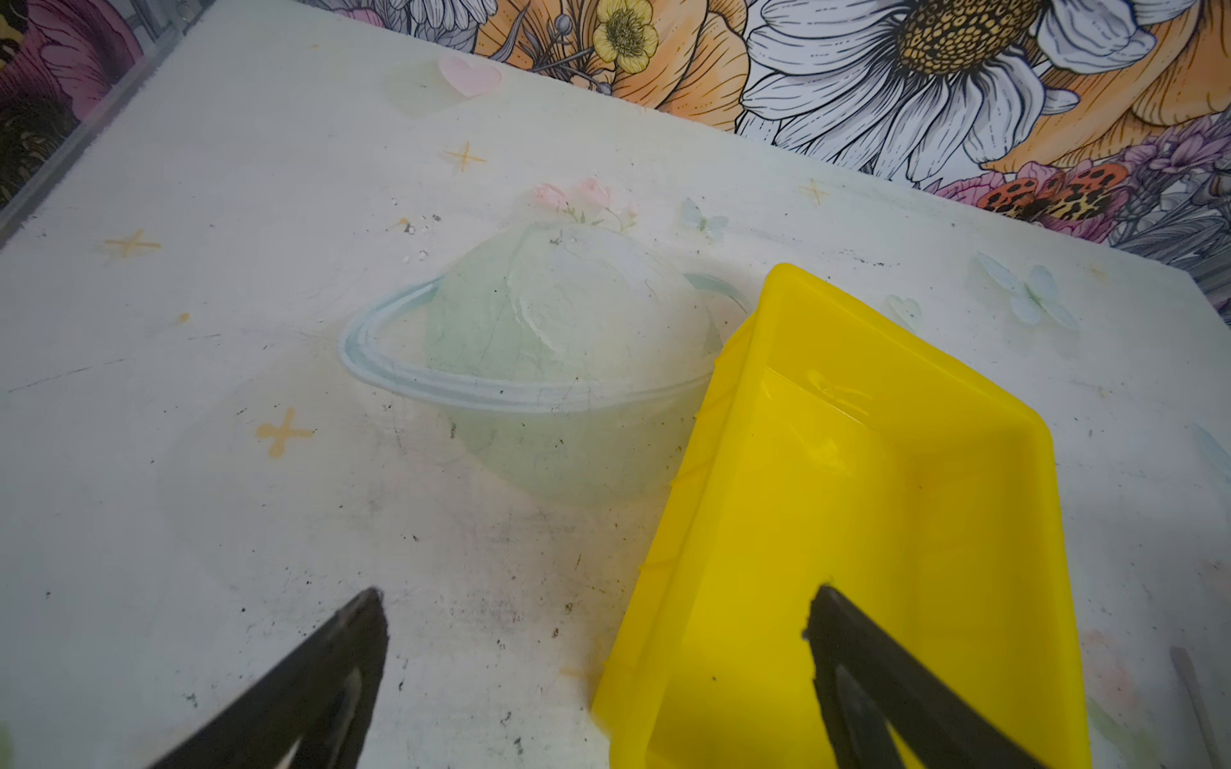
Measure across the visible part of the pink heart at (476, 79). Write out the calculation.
Physical span ≈ 4.8 cm
Endpoints: (440, 72), (497, 84)
Span in the image = √((497 − 440)² + (84 − 72)²) = 58 px
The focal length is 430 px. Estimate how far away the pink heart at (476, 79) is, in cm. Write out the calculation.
Depth = focal length × physical span / span in the image = 430 × 4.8 / 58 = 35.6 cm
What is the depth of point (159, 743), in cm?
16.1
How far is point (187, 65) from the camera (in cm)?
31.1
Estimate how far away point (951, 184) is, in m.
0.484
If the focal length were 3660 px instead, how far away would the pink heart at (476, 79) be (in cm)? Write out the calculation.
Depth = focal length × physical span / span in the image = 3660 × 4.8 / 58 = 302.9 cm
